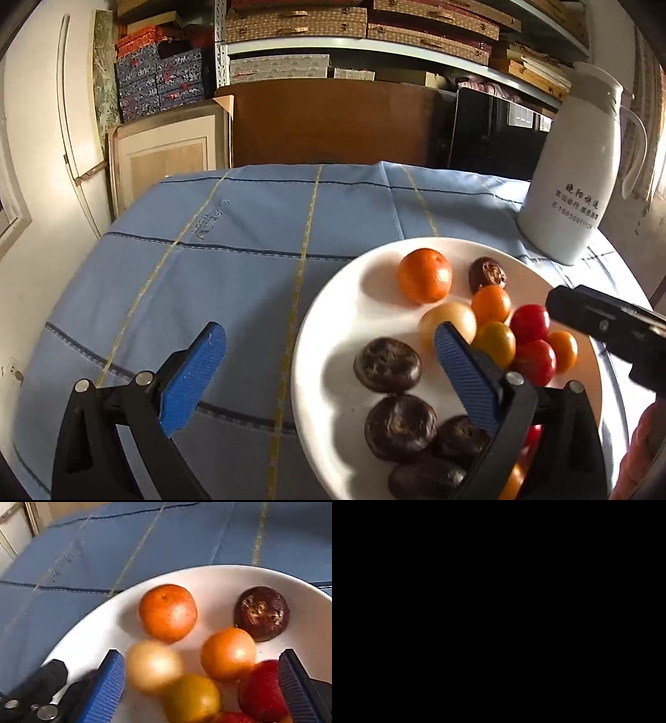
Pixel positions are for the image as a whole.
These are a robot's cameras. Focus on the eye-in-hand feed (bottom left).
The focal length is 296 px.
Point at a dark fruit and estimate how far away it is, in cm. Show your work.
Pixel: (262, 613)
Endpoints: (239, 596), (284, 630)
Apparent size = √((284 - 239)² + (630 - 596)²) = 56 px
Real size ≈ 4.0 cm
Distance from the camera = focal length × real size / apparent size = 296 × 4.0 / 56 = 21.1 cm
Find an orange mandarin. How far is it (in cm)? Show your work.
Pixel: (167, 611)
Endpoints: (141, 623), (196, 604)
Apparent size = √((196 - 141)² + (623 - 604)²) = 58 px
Real size ≈ 4.3 cm
Distance from the camera = focal length × real size / apparent size = 296 × 4.3 / 58 = 21.9 cm
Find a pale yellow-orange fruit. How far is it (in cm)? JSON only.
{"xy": [154, 667], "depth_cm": 17.9}
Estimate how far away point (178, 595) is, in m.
0.221
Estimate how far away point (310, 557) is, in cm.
27.0
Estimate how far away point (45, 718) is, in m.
0.067
